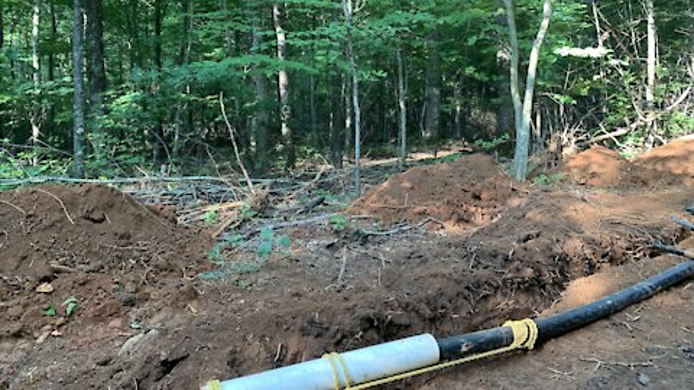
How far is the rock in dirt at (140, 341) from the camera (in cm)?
354.8
